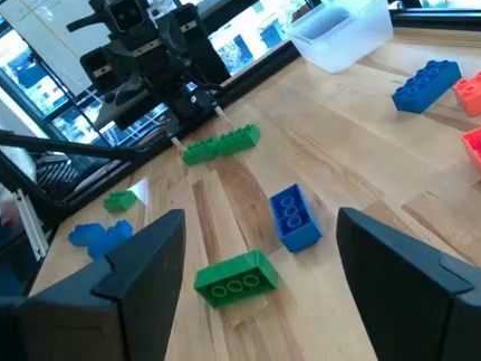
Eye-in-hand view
Q1. Quick sanity check: is the green block at 242,277 closer than 15 centimetres to the end effector tips? True or false?
A1. false

Q2. How far is it, along the gripper's heading, from the fingertips to the blue block at 436,77 in centimeters?
A2. 28.6

Q3. Shift the hand to face the blue block at 436,77: how much over and up or down in centimeters? Use signs: + is left and up.
A3. (-20.2, +0.4)

